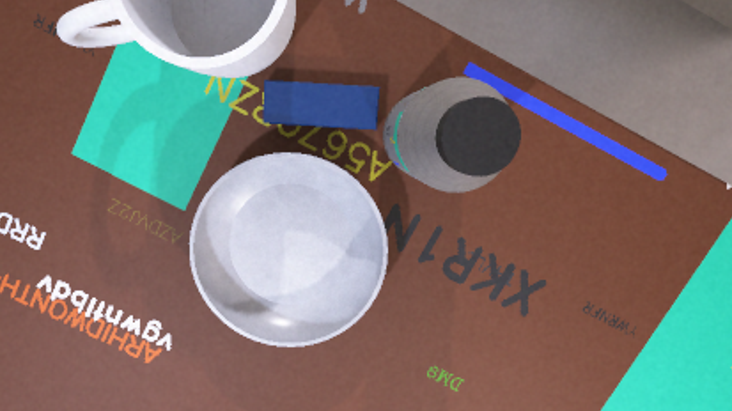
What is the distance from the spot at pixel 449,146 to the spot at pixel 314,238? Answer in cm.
14.7

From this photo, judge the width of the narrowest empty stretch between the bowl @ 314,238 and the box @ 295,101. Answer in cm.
1.9

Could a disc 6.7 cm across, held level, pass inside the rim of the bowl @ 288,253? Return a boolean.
true

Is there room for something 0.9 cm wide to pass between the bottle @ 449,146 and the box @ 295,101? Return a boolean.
false

